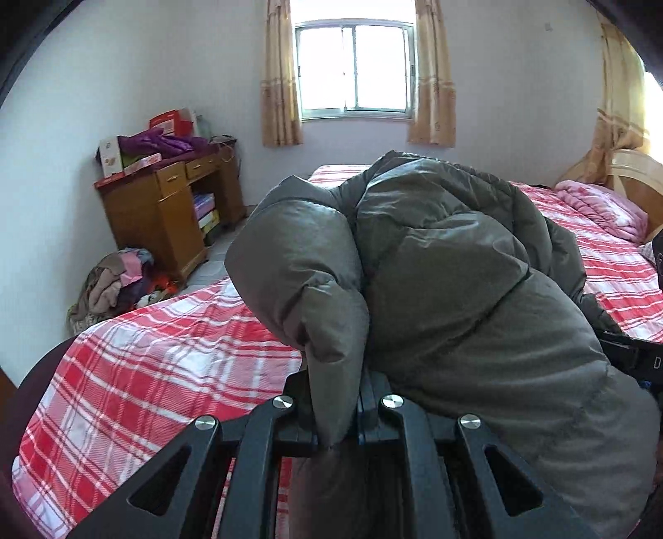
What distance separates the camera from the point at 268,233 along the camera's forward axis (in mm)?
117

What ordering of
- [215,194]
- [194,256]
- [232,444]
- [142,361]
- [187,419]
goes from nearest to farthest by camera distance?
[232,444] < [187,419] < [142,361] < [194,256] < [215,194]

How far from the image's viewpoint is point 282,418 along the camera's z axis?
7.2cm

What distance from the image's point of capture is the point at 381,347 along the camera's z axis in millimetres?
112

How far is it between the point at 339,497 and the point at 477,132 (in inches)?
97.67

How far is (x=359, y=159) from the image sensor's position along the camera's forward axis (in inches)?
78.89

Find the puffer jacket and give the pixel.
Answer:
[456,270]

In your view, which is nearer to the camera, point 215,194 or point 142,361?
point 142,361

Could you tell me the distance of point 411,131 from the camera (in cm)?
178.3

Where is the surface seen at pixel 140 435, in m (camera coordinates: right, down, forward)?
(-0.195, 0.151, 0.166)

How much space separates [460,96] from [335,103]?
1085mm

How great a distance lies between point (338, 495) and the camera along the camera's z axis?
0.071 metres

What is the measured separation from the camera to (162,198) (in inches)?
44.00

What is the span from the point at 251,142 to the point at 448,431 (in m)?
2.408

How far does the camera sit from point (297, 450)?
2.56 inches

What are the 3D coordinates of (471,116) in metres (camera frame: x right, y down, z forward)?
(1.181, -1.457, 1.601)

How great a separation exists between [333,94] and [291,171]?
0.809m

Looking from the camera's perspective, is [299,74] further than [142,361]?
Yes
